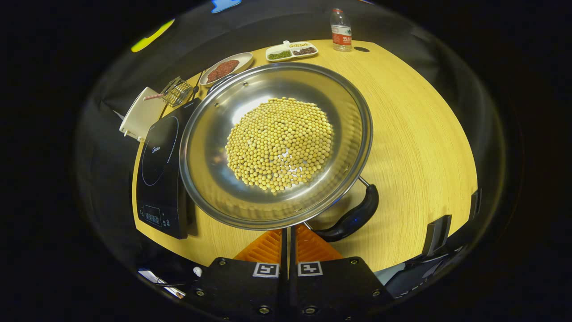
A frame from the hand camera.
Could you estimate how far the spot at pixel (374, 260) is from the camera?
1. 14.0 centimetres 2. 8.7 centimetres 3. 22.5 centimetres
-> 1
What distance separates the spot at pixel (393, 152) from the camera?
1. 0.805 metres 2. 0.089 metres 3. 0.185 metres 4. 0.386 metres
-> 3
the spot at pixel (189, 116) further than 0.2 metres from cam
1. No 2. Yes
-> 2
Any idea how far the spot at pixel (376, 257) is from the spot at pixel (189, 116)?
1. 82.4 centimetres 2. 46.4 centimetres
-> 2
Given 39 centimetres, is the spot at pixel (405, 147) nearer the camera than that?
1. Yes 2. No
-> 1
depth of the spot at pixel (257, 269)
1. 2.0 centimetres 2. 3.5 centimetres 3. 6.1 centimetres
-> 3
